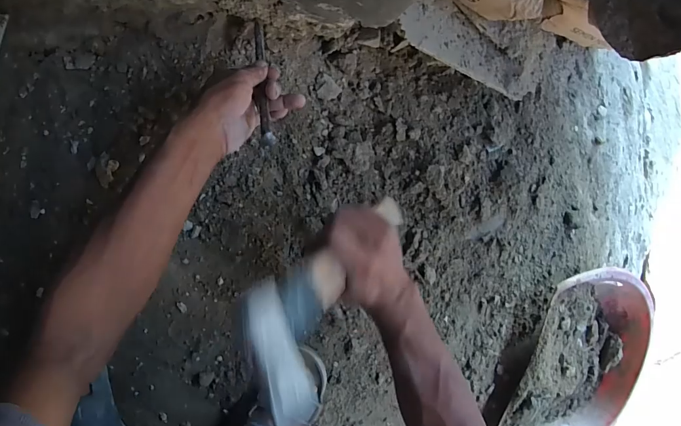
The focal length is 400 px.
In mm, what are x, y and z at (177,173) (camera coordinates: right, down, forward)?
(-140, -35, 327)

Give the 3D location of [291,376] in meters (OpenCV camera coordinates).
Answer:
(-0.032, 0.121, 0.278)

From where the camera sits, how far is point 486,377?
0.70m

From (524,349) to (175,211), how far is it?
69.5 centimetres

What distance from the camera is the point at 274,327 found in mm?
269

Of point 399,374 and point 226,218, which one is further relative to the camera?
point 226,218

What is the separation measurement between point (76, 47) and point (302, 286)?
44.5 cm

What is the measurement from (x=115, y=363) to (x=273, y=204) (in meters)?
0.32

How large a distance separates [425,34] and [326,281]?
12.60 inches

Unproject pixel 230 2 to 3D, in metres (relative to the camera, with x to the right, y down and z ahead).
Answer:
(-0.096, -0.203, 0.337)

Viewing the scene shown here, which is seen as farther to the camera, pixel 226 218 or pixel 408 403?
pixel 226 218

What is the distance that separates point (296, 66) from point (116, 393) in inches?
21.32

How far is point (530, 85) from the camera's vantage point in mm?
561

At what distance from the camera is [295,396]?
27.9cm

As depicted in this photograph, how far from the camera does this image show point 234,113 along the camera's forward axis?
0.36 meters

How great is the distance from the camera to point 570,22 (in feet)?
1.80

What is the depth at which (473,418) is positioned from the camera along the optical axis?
1.197ft

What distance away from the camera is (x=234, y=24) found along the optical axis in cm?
48.2

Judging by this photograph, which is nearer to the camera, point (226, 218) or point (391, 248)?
point (391, 248)

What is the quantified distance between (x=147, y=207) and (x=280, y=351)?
161 mm

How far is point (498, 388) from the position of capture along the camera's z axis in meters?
0.71
